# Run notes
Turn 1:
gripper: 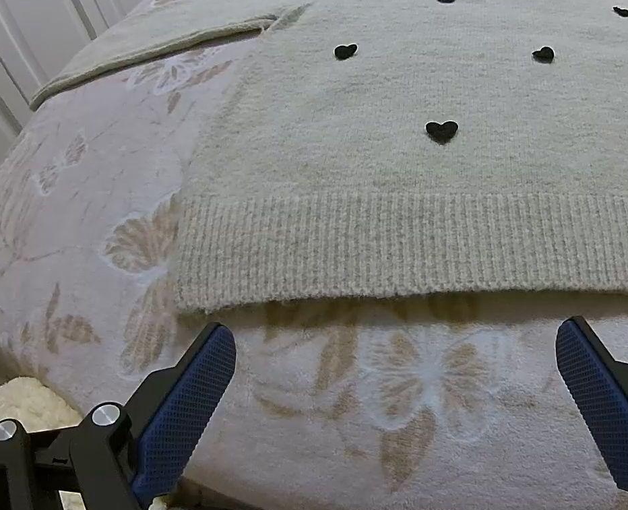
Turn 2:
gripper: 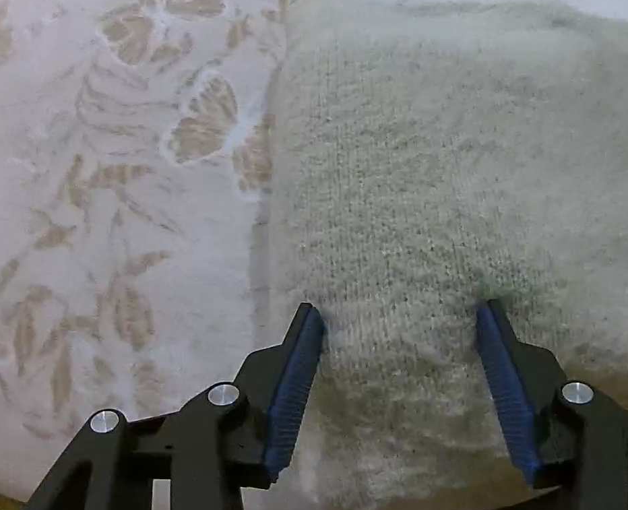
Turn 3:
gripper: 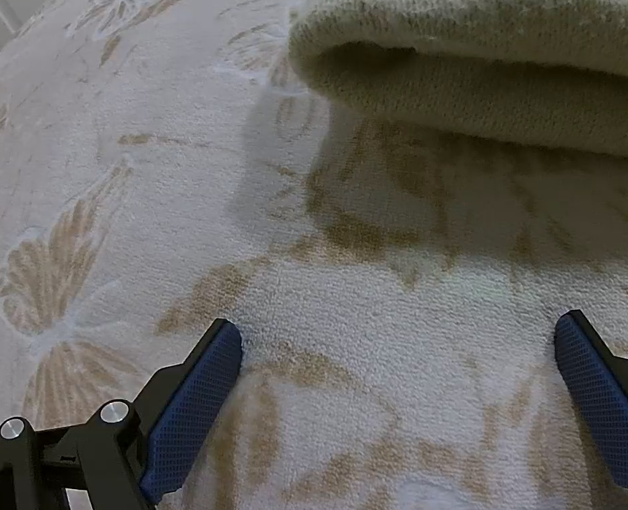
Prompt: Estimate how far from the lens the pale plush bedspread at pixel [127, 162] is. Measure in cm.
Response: 14.5 centimeters

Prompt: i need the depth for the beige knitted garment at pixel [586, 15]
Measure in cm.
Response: 6.8 centimeters

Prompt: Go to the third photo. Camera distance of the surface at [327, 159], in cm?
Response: 12.6 centimeters

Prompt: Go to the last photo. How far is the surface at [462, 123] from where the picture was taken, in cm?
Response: 10.4 centimeters

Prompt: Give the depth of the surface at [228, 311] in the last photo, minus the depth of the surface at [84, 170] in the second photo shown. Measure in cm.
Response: -12.7 centimeters

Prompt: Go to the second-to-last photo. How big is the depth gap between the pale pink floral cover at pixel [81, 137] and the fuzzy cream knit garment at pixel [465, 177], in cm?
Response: 11.9 centimeters

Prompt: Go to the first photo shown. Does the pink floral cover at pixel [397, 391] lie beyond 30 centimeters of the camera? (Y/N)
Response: N

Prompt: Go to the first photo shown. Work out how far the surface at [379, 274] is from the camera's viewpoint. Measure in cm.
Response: 19.0 centimeters

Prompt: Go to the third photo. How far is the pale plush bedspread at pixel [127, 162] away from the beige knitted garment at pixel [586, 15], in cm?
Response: 15.6 centimeters

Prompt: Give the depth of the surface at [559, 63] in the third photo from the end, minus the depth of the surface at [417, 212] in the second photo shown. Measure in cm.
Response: 11.0 centimeters

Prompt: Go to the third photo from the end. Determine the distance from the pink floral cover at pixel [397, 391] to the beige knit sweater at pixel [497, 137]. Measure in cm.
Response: 15.4 centimeters

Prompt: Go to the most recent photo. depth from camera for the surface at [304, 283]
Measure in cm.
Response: 11.0 centimeters

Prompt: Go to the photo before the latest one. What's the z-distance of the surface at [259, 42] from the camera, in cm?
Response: 26.9 centimeters

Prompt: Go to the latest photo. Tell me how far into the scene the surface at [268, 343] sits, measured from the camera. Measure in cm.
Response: 10.5 centimeters

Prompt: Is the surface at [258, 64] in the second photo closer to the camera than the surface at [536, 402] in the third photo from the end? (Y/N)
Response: N

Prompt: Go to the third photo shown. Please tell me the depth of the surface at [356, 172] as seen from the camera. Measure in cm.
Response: 12.1 centimeters

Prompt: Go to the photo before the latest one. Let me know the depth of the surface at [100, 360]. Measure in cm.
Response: 18.7 centimeters

